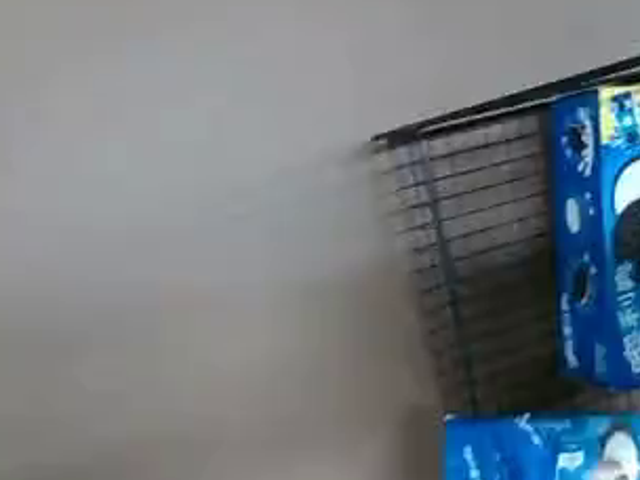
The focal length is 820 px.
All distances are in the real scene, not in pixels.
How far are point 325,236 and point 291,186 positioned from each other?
0.036m

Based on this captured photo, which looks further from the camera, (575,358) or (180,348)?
(575,358)

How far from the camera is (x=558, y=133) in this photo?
0.501m

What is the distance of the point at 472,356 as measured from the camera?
510 mm

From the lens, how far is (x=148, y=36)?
0.455 m

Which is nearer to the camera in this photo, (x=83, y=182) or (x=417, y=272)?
(x=83, y=182)

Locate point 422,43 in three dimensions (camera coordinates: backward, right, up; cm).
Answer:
(-50.1, 6.2, 12.0)

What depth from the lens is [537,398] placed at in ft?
1.717

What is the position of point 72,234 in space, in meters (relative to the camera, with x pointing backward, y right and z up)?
(-0.445, -0.136, 0.003)

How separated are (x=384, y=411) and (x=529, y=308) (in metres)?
0.115

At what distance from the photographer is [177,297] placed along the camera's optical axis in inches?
18.16

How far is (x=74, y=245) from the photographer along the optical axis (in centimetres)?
44.5

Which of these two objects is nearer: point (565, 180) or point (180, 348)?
point (180, 348)

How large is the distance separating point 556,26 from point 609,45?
0.132 ft

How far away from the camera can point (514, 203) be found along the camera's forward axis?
51.8cm

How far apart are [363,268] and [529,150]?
5.23 inches

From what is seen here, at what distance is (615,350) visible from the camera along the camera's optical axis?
469mm

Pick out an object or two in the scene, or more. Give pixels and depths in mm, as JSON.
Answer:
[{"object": "blue packets", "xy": [628, 234], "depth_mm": 467}]
